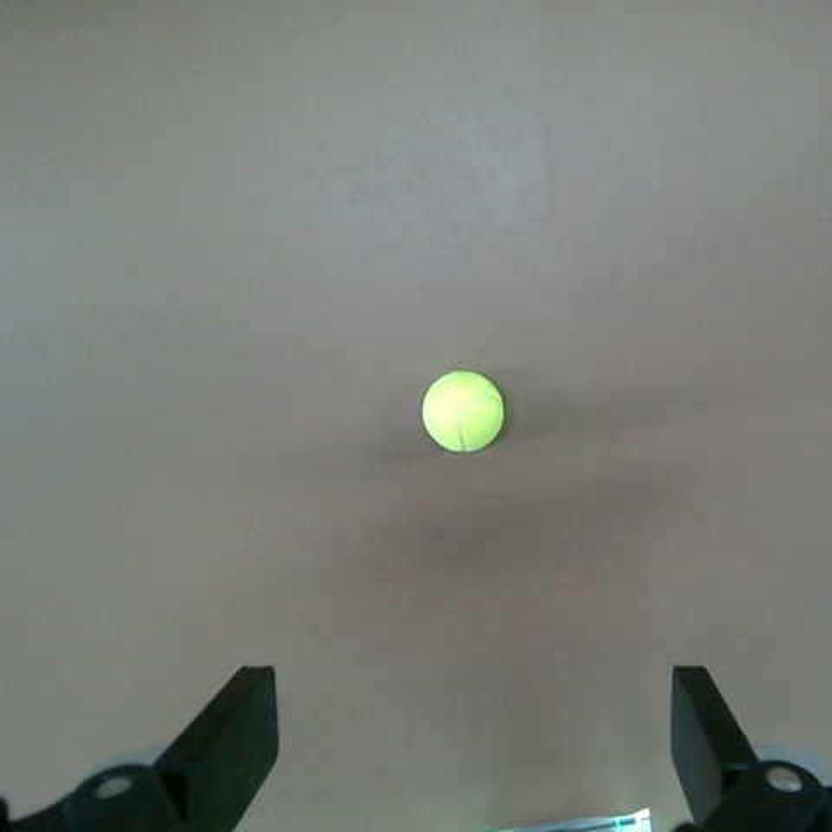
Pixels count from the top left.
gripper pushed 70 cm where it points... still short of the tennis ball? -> No.
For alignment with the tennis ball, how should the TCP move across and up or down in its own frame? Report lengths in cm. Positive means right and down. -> -3.2, -4.2
